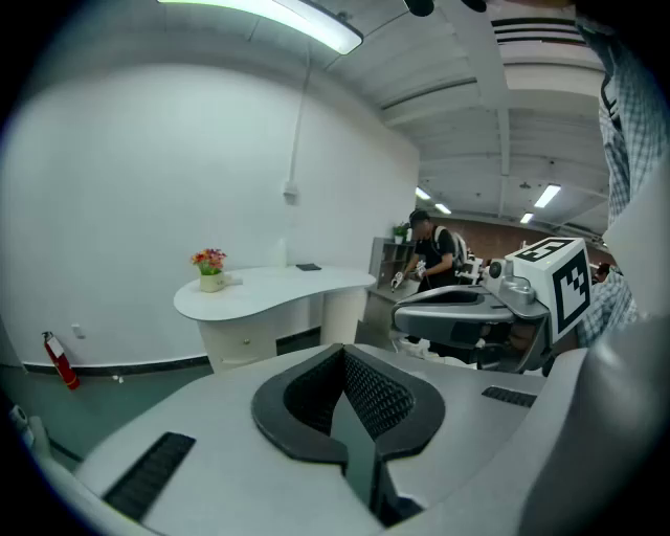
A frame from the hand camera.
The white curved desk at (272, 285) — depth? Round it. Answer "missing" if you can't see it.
0.79 meters.

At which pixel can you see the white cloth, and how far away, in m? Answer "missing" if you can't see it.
missing

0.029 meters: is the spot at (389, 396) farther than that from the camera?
Yes.

